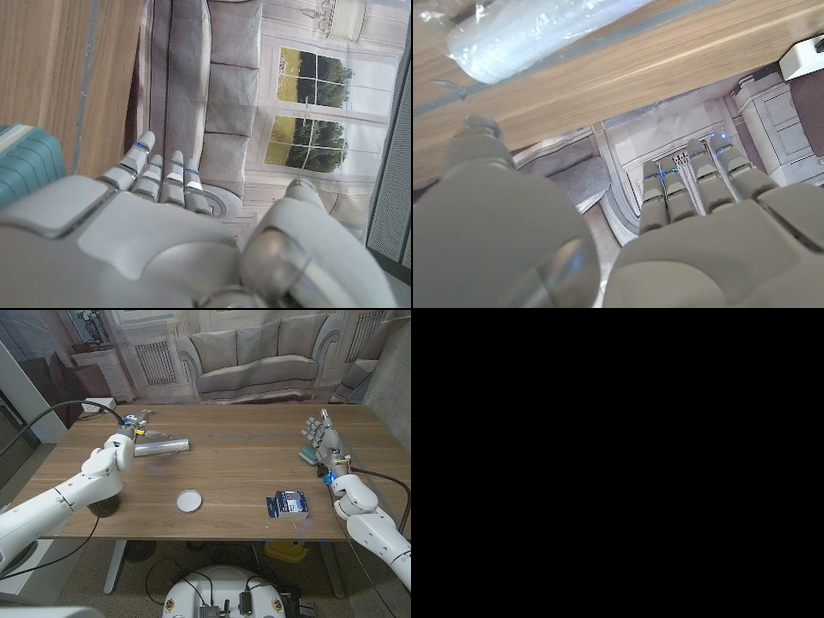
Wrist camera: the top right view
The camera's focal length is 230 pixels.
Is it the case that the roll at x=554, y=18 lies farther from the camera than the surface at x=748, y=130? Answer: Nope
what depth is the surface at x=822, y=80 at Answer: Depth: 448 mm.
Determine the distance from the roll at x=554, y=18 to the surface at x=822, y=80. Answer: Close to 577 mm.
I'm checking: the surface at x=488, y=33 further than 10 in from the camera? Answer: Nope
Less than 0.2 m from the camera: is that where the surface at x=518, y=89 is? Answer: Nope
